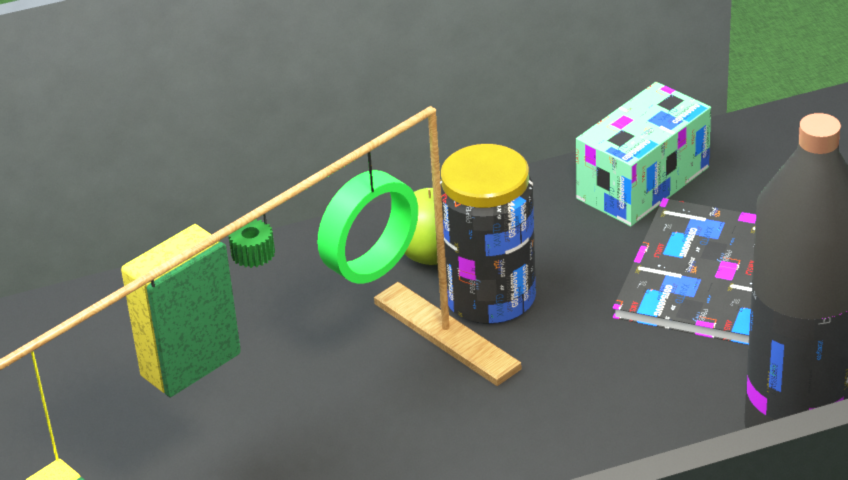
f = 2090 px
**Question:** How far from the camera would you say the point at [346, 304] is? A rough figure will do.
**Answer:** Close to 1.9 meters.

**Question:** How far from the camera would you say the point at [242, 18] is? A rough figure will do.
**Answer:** Close to 2.2 meters.

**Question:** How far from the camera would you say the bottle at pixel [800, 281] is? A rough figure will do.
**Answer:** Close to 1.6 meters.

